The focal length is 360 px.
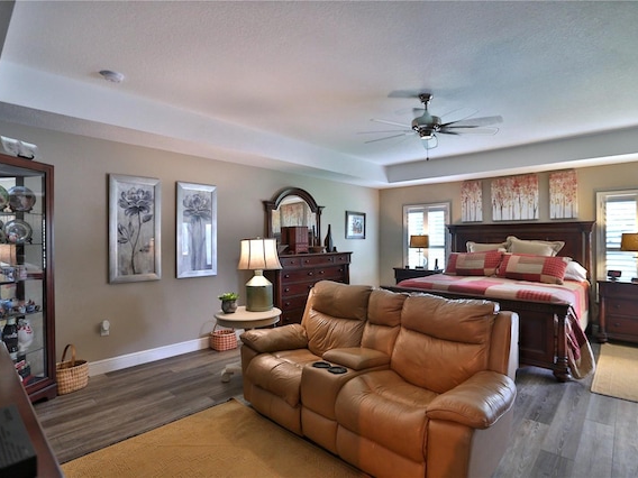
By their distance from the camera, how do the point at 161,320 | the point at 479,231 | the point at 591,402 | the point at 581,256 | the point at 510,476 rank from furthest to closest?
1. the point at 479,231
2. the point at 581,256
3. the point at 161,320
4. the point at 591,402
5. the point at 510,476

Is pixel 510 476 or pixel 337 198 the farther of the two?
pixel 337 198

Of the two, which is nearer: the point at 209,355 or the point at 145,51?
the point at 145,51

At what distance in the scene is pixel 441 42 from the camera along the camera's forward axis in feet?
8.20

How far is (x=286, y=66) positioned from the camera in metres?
2.84

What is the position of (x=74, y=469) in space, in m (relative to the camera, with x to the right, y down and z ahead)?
(-1.50, 1.41, 2.17)

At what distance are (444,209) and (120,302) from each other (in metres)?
5.49

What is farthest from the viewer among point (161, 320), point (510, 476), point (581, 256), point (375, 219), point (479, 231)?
point (375, 219)

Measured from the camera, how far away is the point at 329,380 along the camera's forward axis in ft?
7.43

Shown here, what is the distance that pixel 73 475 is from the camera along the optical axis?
83.2 inches

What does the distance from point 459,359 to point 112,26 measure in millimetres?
3063

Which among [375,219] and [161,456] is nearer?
[161,456]

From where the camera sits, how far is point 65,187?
3474 mm

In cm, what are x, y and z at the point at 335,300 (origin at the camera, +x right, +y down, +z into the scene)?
(14, 53, 309)

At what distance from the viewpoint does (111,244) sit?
377cm

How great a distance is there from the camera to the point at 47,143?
3.36 meters

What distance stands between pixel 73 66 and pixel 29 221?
55.2 inches

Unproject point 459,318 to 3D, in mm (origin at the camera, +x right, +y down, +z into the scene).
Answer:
(915, 514, 2320)

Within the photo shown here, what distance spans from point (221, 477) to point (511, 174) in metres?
5.82

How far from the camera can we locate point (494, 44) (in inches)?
99.4

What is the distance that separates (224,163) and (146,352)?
8.30 feet

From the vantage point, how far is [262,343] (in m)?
2.92

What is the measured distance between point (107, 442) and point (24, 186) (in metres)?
2.25
